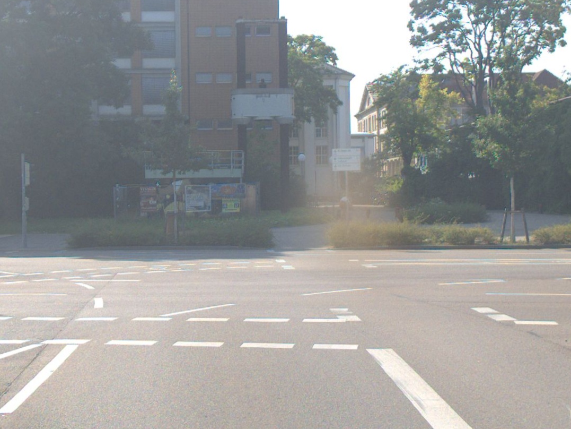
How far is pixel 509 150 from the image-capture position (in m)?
29.3

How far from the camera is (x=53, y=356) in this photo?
8.02 m

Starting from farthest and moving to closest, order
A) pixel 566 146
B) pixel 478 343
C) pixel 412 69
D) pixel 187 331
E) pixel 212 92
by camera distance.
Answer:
pixel 212 92
pixel 412 69
pixel 566 146
pixel 187 331
pixel 478 343

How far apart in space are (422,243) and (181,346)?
22293mm

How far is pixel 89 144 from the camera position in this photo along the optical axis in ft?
141

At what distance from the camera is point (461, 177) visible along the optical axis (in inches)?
2427

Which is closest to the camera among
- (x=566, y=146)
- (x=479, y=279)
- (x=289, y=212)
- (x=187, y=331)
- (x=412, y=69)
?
(x=187, y=331)

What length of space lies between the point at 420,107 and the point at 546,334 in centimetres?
6240

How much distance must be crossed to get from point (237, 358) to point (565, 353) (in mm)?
2990

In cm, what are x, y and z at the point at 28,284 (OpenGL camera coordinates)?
(-497, -129, -1643)

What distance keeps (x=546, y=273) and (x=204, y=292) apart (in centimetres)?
728

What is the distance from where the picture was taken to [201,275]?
60.5ft

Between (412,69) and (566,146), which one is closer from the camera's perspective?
(566,146)

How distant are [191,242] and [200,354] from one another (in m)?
23.5

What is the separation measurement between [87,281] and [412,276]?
646 cm

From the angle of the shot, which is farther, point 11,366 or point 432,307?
point 432,307

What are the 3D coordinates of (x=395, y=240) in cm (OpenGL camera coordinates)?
(381, -86, -3001)

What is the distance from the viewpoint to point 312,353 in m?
8.04

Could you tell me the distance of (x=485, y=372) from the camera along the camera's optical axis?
7197mm

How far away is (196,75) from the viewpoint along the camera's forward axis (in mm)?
69185

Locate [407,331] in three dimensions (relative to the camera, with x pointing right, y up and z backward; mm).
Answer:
(1291, -1178, -9194)

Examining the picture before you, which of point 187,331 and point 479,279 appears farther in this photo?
point 479,279

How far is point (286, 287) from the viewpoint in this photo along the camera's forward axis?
47.7 ft
